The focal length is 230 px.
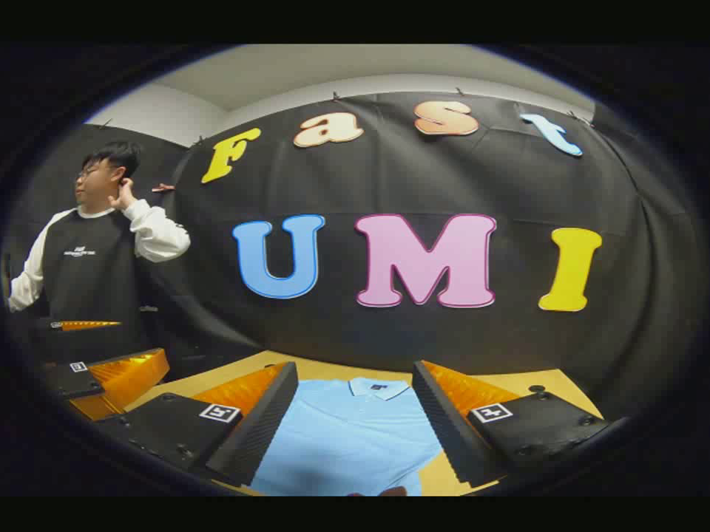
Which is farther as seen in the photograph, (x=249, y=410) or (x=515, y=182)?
(x=515, y=182)

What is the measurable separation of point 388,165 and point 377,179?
6.0cm

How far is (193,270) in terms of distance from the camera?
64.5 centimetres

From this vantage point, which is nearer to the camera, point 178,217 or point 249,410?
point 249,410

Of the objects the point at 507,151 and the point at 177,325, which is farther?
the point at 177,325

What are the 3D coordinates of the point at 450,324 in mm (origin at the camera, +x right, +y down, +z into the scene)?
(265, 179, 557)

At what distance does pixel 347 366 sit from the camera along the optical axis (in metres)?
0.713

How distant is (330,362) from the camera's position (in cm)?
71.6

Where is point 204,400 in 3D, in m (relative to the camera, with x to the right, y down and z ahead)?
(-0.073, 0.071, 0.066)

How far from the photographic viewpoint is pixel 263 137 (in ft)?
2.074

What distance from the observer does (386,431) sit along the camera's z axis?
1.198ft

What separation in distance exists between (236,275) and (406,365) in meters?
0.680

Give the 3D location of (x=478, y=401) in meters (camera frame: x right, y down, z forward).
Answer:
(0.059, 0.071, 0.072)

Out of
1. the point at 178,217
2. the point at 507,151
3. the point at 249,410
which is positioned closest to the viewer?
the point at 249,410

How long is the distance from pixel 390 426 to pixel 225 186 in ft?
3.229

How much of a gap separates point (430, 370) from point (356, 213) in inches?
20.37

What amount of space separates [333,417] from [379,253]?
500 millimetres

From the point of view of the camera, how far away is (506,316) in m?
0.506

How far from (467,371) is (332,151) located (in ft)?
2.873

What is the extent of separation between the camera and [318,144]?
585mm

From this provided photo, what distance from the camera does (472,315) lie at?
0.535 meters

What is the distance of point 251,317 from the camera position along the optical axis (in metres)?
0.745

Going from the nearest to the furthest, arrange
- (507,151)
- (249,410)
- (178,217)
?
(249,410)
(507,151)
(178,217)
